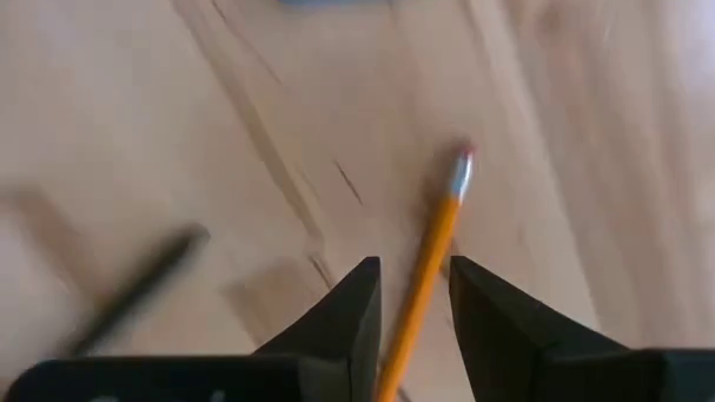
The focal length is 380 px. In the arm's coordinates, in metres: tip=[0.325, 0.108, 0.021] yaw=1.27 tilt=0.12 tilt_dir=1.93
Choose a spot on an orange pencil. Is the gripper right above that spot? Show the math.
Orange pencil: at (430, 244)
Spot straight below the gripper: (404, 229)
Error right in the picture ≈ 0.010 m
Error up in the picture ≈ -0.006 m
Picture right, in the arm's axes = (cos(yaw), sin(yaw)) = (cos(1.27), sin(1.27)) = (0.296, 0.955)
Picture up, in the arm's axes = (-sin(yaw), cos(yaw)) = (-0.955, 0.296)
Move = error right × picture right + error up × picture up = 0.010 × (0.296, 0.955) + (-0.006) × (-0.955, 0.296) = (0.009, 0.008) m
Target = tip + move = (0.325, 0.108) + (0.009, 0.008) = (0.334, 0.116) m
Distance to move = √(0.009² + 0.008²) = 0.012 m
Lined up (within 0.02 m)? 0.012 < 0.02, so yes
